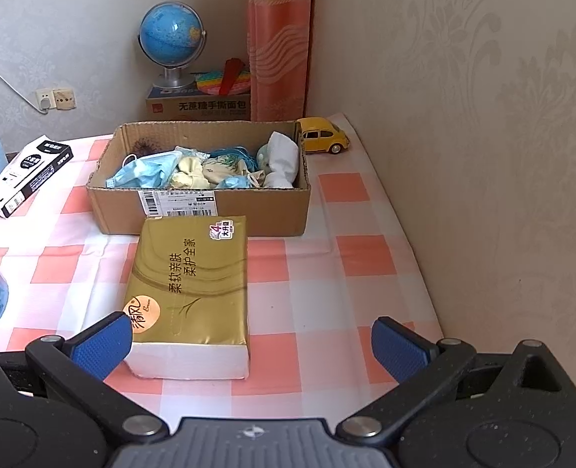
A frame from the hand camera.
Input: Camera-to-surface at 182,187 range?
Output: Roughly 378 millimetres from the viewpoint.
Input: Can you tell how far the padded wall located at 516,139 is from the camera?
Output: I'd say 221 millimetres.
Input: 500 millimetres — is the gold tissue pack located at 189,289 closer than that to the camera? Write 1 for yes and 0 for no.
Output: 1
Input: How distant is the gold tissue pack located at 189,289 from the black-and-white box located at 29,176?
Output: Just about 350 millimetres.
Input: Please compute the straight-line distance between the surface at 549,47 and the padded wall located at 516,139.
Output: My estimate is 71 millimetres.
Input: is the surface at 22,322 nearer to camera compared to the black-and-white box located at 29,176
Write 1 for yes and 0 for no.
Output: 1
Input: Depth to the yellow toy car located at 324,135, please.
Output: About 505 millimetres.
